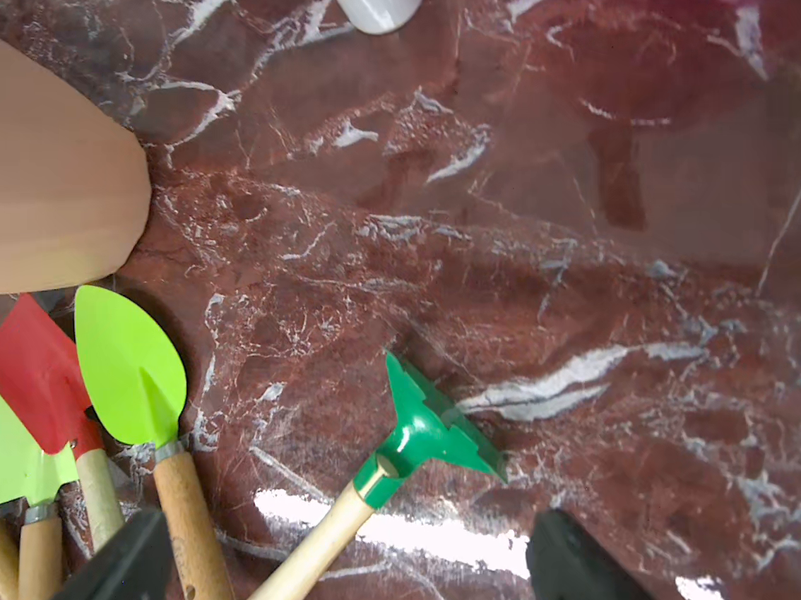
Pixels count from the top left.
The dark-green rake at (422, 434) lies ahead of the gripper tips, along the gripper axis, by 0.101 m.
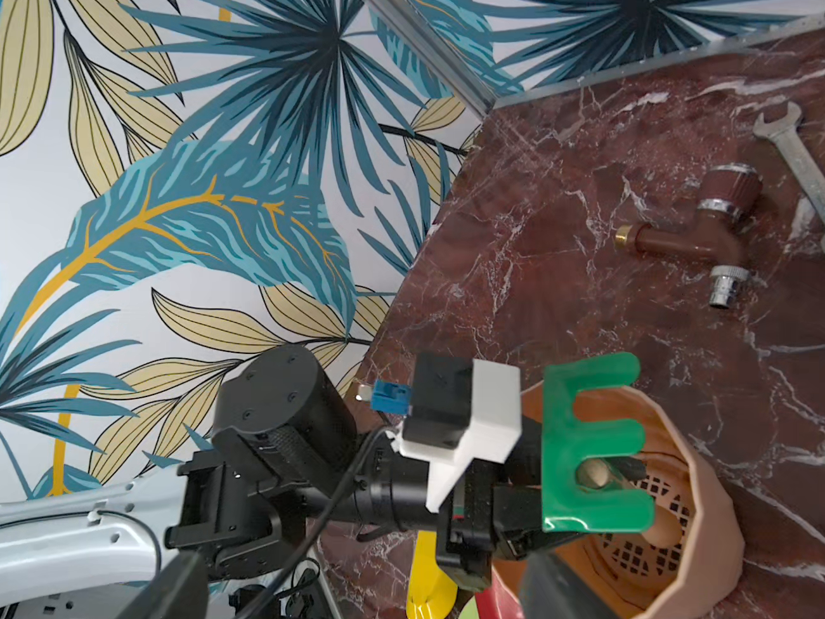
The brown tap fitting lies ahead of the gripper tips, along the gripper axis, by 0.281 m.
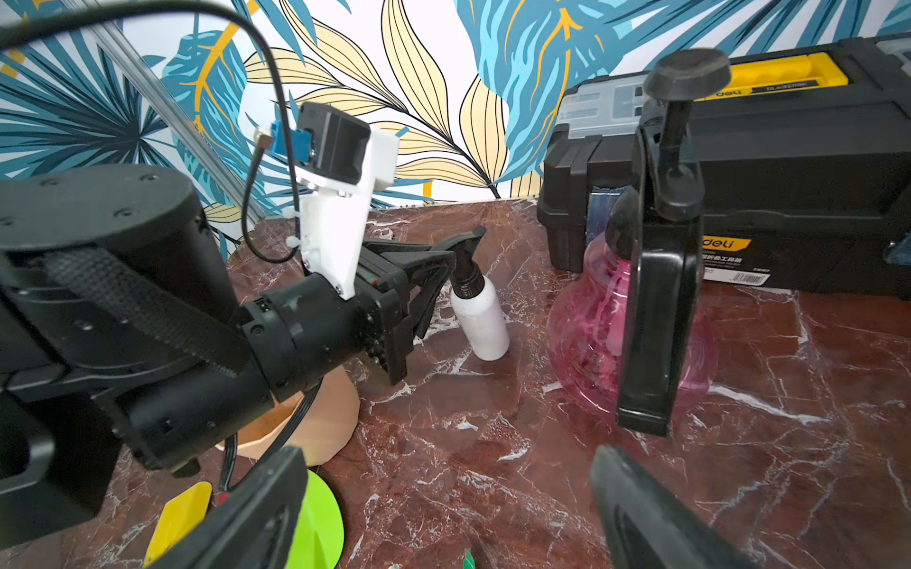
The white spray bottle at (480, 321) lies ahead of the gripper tips, along the gripper axis, by 0.220 m.
